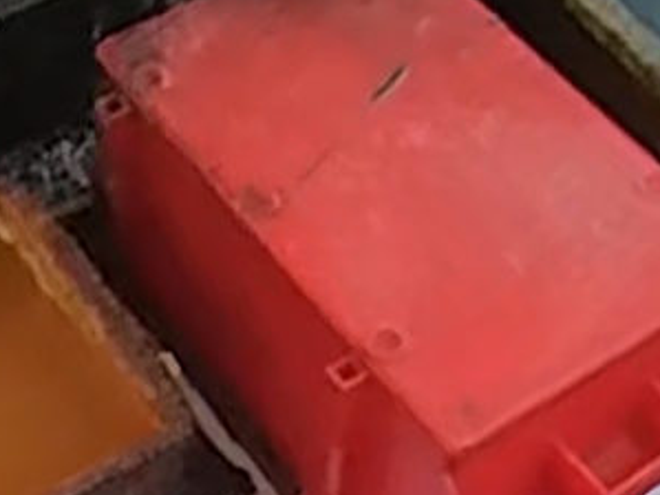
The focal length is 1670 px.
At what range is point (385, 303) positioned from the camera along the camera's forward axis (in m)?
0.535

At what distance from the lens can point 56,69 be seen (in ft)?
2.190

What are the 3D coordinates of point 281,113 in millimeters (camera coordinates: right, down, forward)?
(-17, -46, 586)

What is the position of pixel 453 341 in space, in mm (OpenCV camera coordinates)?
(39, 30, 527)

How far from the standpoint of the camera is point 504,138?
22.76 inches

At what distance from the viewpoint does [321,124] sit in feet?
1.912

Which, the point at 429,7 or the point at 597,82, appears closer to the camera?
the point at 429,7

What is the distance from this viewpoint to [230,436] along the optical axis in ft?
2.075

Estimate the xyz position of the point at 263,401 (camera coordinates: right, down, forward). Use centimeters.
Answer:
(-2.4, 5.5, 60.3)

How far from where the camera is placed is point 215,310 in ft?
1.975

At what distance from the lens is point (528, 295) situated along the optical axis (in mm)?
541

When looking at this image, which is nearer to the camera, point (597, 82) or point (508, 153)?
point (508, 153)

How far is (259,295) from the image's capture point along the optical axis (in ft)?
1.853

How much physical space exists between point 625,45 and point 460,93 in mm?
131

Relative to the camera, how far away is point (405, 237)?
55.2 centimetres

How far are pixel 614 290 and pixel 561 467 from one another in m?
0.060

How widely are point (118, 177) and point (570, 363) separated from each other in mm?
180

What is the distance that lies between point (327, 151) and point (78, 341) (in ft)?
0.365

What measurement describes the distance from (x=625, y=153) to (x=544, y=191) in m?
0.035

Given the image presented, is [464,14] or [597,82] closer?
[464,14]

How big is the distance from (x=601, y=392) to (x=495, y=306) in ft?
0.150
